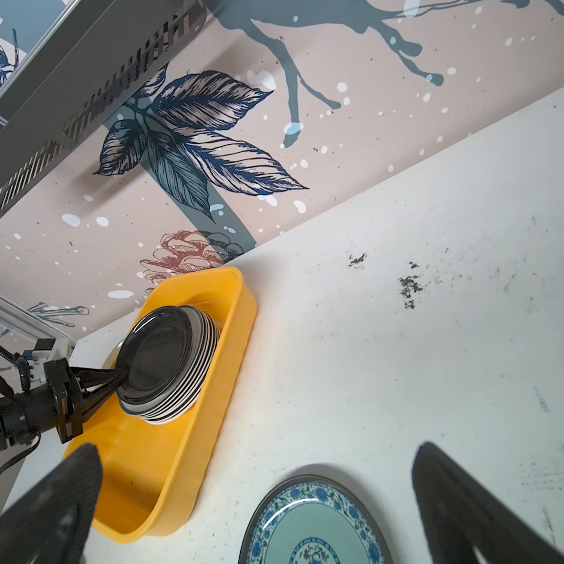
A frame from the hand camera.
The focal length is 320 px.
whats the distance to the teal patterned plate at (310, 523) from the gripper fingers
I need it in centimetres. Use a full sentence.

The teal patterned plate lies roughly 27.9 centimeters from the fingertips.

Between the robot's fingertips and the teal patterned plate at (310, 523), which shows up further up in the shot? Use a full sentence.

The robot's fingertips are further up in the shot.

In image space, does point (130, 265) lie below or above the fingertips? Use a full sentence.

In the camera image, point (130, 265) is above the fingertips.

